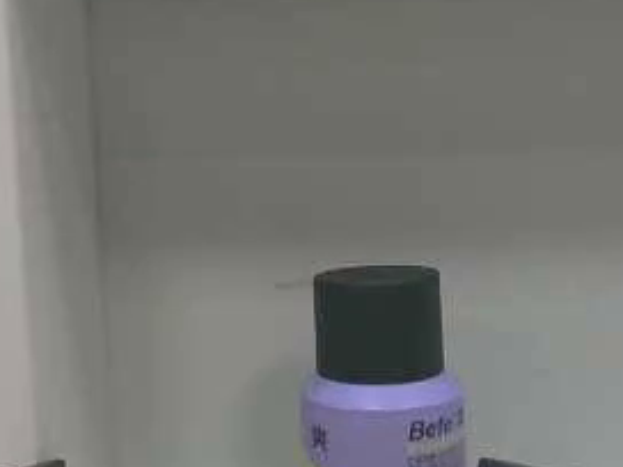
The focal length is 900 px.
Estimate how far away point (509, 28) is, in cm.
27.3
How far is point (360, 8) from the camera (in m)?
0.274
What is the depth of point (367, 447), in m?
0.225
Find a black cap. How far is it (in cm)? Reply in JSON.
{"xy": [381, 317], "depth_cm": 22.7}
